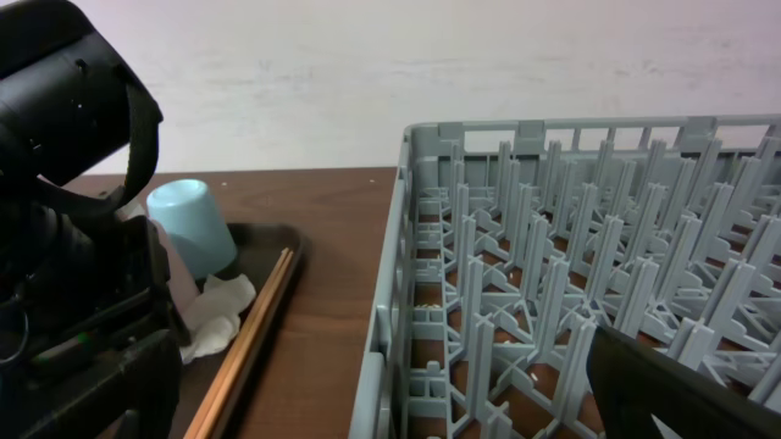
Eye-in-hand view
Prompt: Depth estimate for the black tray at [261, 239], please. Report lengths in centimeters. Just the number.
Response: 45.2

Prompt: Distance from the jaw tips to the light-blue cup at [183, 207] along the approach axis, in centimeters? Just the number.
Response: 26.3

Prompt: Relative to where the hand is now, is the light-blue cup at [183, 207] left or right?
Response: left

Prompt: Looking at the image, does the black tray at [261, 239] sit to the right of the end effector?
Response: nope

